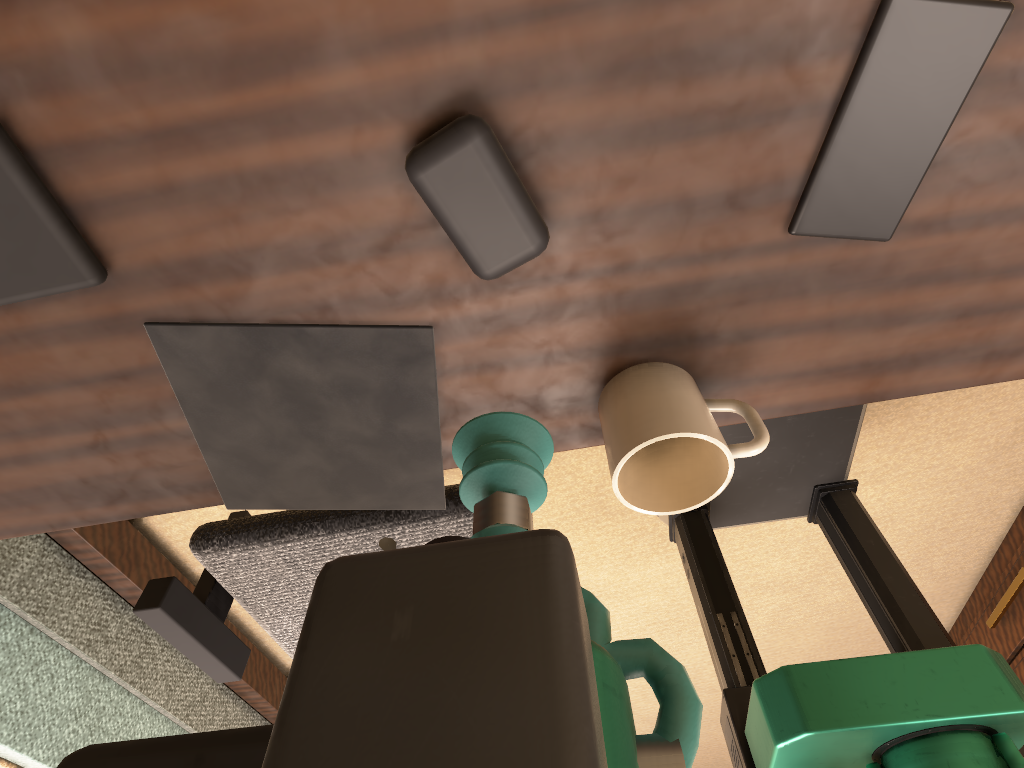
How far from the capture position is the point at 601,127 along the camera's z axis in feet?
1.121

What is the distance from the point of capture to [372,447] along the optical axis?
0.502m

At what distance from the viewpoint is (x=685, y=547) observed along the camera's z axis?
1294 millimetres

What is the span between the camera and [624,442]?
40.2 centimetres

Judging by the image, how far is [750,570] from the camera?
6.530 feet

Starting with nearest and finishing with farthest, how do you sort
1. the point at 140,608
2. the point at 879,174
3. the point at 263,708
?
the point at 879,174, the point at 140,608, the point at 263,708

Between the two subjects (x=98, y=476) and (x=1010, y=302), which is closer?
(x=1010, y=302)

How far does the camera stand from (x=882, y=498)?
5.761ft

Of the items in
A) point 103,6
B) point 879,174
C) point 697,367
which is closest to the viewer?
point 103,6

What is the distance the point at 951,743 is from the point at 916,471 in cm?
119.2

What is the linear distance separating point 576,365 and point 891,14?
0.944 ft

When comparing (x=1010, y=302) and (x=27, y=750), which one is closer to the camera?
(x=1010, y=302)

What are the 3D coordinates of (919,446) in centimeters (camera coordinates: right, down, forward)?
(119.7, 18.4, 161.3)

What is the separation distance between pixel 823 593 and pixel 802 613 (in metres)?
0.147

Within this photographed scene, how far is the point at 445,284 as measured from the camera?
0.406 m

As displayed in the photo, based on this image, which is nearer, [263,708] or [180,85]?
[180,85]

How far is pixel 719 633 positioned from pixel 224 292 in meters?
1.110

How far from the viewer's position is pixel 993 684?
2.391ft

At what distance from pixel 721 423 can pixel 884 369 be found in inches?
5.44

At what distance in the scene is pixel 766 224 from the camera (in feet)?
1.257

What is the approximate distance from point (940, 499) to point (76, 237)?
2228 millimetres

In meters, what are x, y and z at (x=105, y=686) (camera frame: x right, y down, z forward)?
(-1.186, 0.882, 1.602)

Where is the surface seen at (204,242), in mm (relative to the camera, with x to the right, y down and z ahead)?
(-214, -98, 382)
